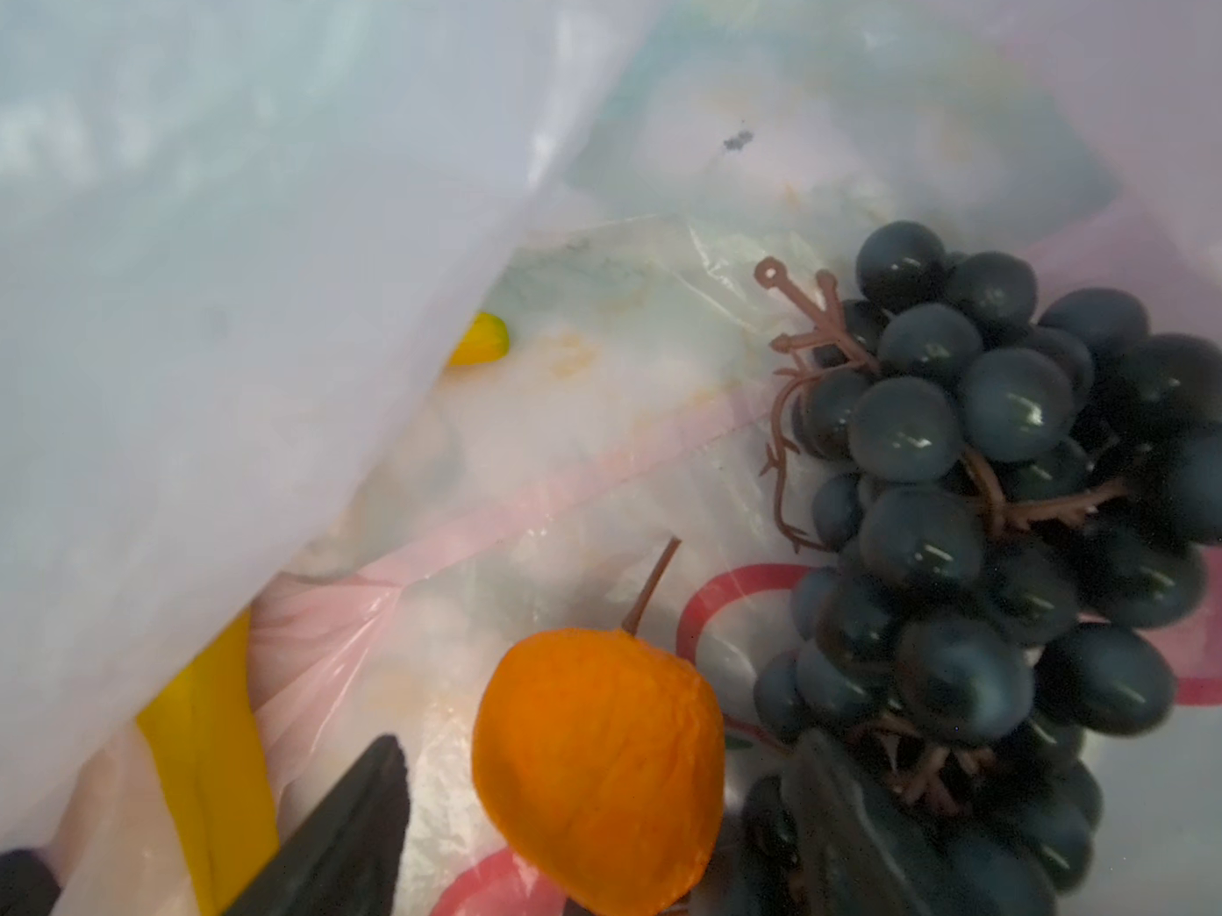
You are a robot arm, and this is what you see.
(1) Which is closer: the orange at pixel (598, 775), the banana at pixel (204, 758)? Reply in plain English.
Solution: Comparing the orange at pixel (598, 775) and the banana at pixel (204, 758), the smaller distance from the camera belongs to the orange.
